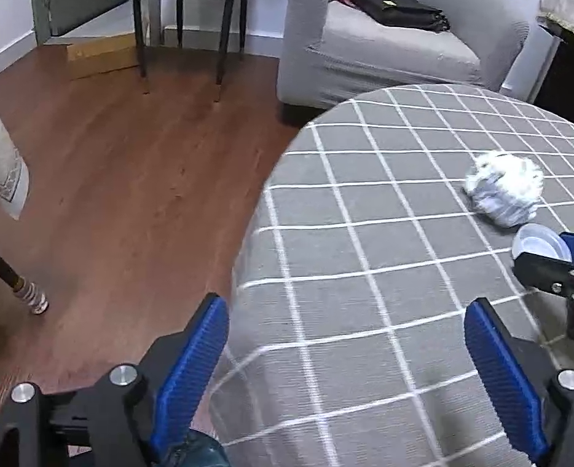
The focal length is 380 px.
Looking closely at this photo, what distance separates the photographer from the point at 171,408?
7.8cm

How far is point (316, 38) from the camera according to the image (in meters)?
0.93

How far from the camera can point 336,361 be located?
0.15 metres

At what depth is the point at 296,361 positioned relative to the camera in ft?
0.49

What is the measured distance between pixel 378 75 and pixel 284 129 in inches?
13.94

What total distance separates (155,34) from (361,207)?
5.867 ft

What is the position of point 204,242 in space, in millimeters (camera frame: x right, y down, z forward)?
(-189, 23, 856)

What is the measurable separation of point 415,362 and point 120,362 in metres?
0.66

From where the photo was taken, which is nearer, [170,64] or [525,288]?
[525,288]

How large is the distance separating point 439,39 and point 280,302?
1.14m

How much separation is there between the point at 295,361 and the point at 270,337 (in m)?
0.01

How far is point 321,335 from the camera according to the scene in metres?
0.16

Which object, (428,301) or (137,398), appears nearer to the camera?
(137,398)

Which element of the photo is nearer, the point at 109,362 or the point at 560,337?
the point at 560,337

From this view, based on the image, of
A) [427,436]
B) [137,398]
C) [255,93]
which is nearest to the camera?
[137,398]

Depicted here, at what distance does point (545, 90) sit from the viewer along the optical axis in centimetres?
119.9

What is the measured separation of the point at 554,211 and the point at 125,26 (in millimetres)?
2286

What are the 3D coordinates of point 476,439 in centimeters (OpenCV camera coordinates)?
(7.4, 8.8, 12.6)

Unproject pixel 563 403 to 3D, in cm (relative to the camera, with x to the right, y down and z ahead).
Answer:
(5.9, 4.0, 6.1)

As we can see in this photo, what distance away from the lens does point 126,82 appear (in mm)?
1347

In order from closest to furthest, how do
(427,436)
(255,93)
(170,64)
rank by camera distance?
(427,436)
(255,93)
(170,64)

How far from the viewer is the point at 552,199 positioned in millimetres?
240

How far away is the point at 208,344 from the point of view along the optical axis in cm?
10.6
